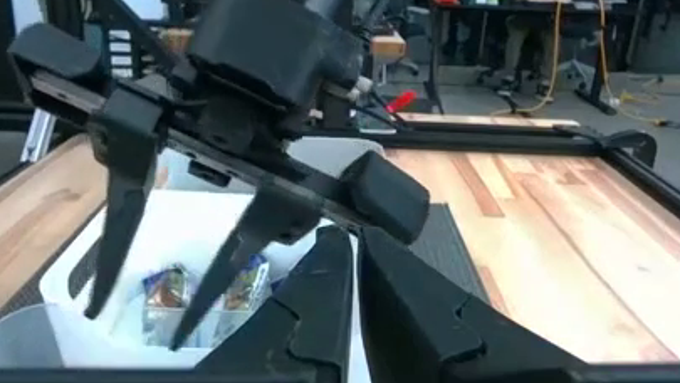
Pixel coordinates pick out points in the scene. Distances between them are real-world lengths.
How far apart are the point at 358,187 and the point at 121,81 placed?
10.7 cm

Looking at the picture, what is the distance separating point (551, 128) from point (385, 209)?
0.660m

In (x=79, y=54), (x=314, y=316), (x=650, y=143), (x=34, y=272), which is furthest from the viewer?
(x=650, y=143)

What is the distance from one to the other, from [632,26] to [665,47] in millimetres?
365

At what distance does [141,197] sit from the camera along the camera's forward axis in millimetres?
216

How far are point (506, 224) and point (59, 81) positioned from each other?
1.464 ft

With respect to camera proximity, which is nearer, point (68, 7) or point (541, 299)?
point (541, 299)

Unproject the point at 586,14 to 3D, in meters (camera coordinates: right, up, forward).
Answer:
(1.891, 1.363, 4.206)

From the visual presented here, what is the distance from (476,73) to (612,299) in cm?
415.7

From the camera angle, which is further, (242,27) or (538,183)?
(538,183)

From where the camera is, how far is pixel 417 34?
13.430 feet

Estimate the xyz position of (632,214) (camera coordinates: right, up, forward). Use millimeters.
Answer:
(308, -23, 590)

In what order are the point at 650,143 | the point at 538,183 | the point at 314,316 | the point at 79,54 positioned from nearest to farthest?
the point at 314,316 → the point at 79,54 → the point at 538,183 → the point at 650,143

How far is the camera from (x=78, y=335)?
26.8 cm

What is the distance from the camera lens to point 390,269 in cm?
8.6

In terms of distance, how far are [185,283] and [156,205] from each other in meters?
0.058

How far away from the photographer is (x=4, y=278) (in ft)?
1.365

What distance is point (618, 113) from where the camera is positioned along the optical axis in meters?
4.072

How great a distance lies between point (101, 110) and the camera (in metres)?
0.208

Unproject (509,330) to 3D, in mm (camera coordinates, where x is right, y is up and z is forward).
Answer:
(21, -17, 68)

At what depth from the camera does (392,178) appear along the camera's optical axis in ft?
0.775

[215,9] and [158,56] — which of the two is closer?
[215,9]

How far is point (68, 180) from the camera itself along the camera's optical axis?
0.593 metres
